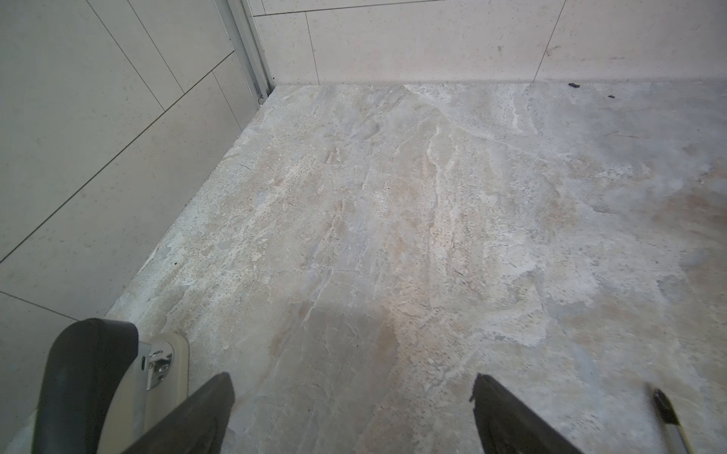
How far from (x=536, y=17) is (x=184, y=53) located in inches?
15.71

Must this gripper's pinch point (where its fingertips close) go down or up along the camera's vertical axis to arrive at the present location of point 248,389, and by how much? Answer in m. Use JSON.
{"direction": "down", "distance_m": 0.040}

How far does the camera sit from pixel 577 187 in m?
0.212

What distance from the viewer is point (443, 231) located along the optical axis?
8.08 inches

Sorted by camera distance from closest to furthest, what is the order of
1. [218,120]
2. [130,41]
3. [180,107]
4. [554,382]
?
[554,382]
[130,41]
[180,107]
[218,120]

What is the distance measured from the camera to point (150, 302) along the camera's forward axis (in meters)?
0.203

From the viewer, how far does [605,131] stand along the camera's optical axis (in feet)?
0.807

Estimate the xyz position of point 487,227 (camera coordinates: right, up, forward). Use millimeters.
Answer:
(104, 4, 202)

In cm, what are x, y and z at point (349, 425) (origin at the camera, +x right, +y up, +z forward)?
(-0.4, -10.1, 14.2)

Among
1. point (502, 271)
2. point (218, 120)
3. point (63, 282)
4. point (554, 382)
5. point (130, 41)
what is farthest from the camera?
point (218, 120)

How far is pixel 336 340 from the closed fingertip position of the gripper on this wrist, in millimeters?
77

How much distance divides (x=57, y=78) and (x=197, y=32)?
161 millimetres

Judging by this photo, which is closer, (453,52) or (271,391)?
(271,391)

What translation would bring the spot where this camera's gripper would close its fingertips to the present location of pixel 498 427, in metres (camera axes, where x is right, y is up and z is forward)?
(0.044, -0.005, -0.016)

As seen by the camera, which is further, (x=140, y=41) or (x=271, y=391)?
(x=140, y=41)

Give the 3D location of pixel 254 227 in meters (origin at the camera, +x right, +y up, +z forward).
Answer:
(-0.094, 0.004, 0.233)

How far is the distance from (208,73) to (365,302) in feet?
1.122

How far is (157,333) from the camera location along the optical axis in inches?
7.35

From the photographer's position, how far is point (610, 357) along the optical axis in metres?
0.144

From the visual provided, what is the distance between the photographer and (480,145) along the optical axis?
0.843 ft

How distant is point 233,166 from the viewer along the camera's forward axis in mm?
294

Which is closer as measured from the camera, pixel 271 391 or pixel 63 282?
pixel 271 391

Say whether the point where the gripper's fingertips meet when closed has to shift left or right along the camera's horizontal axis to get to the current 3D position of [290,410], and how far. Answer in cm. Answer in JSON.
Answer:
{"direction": "left", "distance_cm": 3.8}

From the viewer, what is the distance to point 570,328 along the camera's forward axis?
15.5cm

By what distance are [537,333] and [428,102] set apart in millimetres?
265

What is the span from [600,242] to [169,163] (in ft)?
1.357

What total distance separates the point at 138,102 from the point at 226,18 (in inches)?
6.73
